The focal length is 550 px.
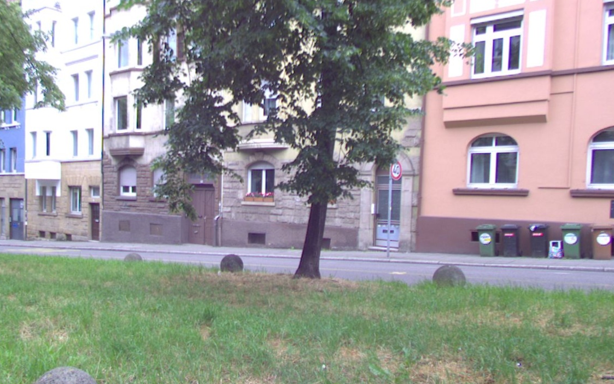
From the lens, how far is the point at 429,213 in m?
18.7

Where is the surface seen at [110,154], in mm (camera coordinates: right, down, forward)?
(-10287, -1930, 27538)

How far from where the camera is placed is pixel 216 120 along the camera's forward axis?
317 inches

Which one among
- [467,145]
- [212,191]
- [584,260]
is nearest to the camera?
[584,260]

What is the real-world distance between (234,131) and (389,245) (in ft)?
41.2

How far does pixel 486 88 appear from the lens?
17.5m

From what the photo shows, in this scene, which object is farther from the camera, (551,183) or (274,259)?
(274,259)

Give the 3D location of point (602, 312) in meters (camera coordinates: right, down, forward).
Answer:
(2.96, 1.20, 6.03)

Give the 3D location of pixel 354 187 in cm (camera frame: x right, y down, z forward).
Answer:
(66, -5, 817)

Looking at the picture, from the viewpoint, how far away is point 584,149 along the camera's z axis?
16336mm

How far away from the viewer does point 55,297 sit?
7601mm

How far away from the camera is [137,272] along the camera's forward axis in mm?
10163

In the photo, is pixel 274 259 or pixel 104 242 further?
pixel 104 242

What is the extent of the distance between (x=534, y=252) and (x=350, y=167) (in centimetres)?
1052

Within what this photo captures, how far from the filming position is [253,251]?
844 inches

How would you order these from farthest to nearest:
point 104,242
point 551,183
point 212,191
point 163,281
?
point 104,242 > point 212,191 > point 551,183 > point 163,281

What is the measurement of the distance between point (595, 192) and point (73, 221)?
25.6 meters

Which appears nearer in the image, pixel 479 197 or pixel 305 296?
pixel 305 296

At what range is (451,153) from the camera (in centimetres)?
1830

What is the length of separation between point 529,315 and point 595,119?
467 inches

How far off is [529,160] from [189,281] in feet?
39.3

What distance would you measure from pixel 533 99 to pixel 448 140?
2.65m

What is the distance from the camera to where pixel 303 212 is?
70.2 ft
